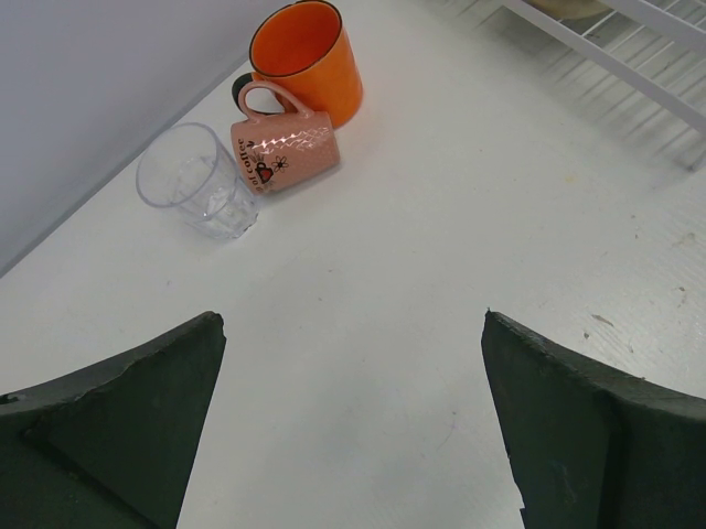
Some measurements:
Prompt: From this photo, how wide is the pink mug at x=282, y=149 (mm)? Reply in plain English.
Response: The pink mug at x=282, y=149: about 88 millimetres.

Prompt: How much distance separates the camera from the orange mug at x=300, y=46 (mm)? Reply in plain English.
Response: It's 421 millimetres away.

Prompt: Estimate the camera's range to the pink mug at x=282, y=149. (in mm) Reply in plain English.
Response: It's roughly 379 millimetres from the lens.

